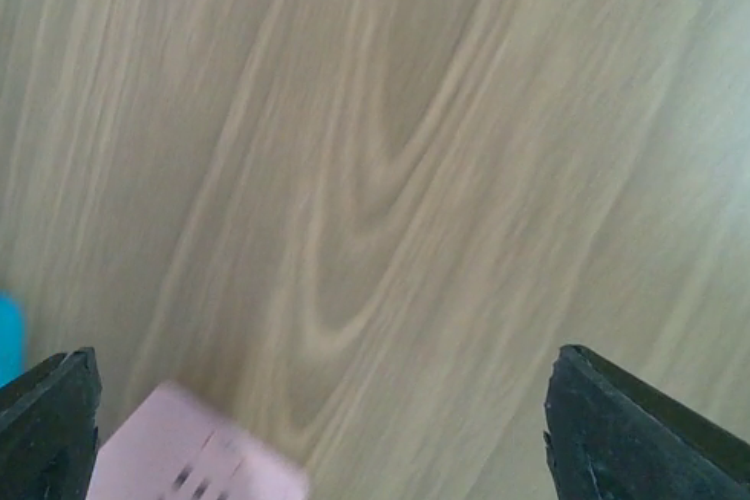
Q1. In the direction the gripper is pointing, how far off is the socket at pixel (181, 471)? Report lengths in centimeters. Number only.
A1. 4.6

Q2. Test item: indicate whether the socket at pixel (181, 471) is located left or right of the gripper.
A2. left

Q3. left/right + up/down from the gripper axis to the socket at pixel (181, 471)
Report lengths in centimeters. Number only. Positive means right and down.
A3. [-3.9, 7.8]

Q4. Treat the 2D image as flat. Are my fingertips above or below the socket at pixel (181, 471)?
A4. above

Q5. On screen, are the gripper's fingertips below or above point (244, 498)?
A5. above

